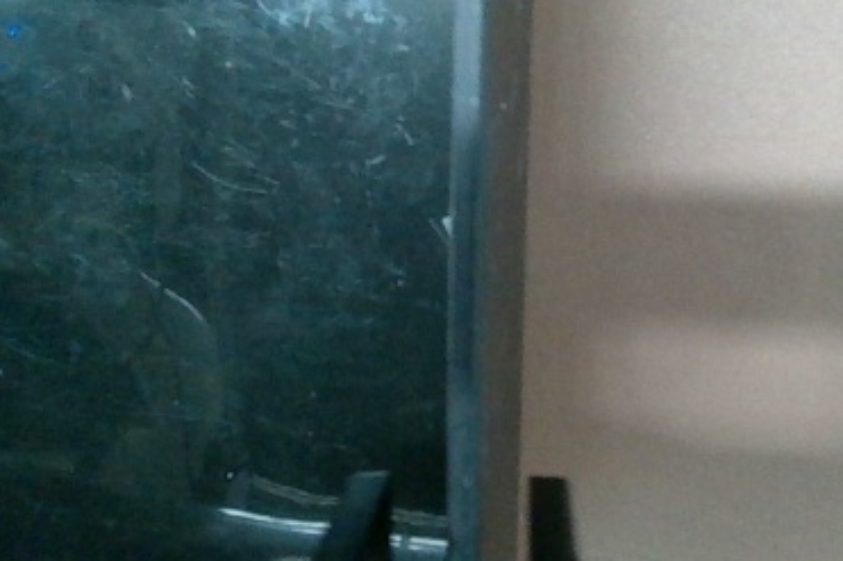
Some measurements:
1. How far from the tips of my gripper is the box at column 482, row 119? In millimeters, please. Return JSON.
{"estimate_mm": 94}
